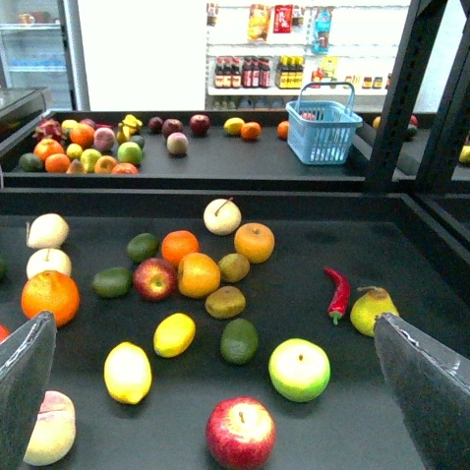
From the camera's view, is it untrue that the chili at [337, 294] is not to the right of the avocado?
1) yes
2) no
1
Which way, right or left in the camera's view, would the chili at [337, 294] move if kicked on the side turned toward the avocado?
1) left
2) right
2
